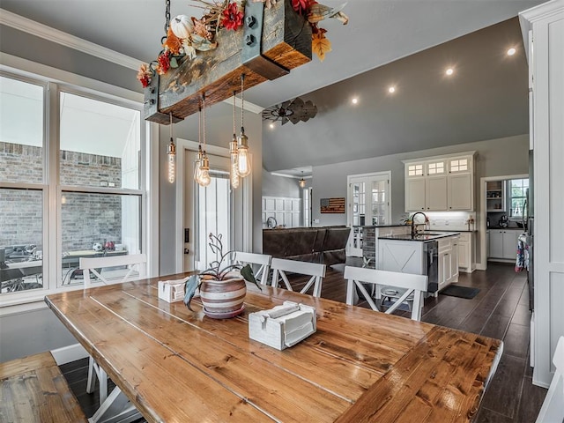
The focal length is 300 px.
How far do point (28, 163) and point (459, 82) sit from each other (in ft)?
23.4

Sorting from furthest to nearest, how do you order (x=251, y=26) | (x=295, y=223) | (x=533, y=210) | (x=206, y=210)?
(x=295, y=223), (x=206, y=210), (x=533, y=210), (x=251, y=26)

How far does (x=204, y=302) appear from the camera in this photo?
1.45 m

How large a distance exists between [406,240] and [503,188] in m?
5.55

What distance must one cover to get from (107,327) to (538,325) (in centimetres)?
274

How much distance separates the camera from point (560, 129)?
2.02 metres

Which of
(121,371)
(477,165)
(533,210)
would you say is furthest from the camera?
(477,165)

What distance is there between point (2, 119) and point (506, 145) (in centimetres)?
835

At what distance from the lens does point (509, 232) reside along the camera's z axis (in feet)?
24.0

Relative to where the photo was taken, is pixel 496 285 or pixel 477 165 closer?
pixel 496 285

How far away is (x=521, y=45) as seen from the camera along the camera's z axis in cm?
497

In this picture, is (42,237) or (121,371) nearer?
(121,371)

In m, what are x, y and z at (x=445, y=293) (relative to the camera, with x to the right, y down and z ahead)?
(2.61, 1.30, 4.72)

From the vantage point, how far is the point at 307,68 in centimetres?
308

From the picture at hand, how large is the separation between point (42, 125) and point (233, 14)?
7.16 ft

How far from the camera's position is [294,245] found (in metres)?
5.45

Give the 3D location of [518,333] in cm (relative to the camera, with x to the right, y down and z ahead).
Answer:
(247, 128, 309)

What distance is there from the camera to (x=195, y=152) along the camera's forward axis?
340 centimetres

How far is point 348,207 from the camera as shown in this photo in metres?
9.19

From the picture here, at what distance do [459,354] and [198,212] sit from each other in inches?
114

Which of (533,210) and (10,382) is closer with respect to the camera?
(10,382)

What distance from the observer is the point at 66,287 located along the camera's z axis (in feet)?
8.42

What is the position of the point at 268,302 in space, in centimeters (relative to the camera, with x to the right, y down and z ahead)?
(-8, 53, 171)
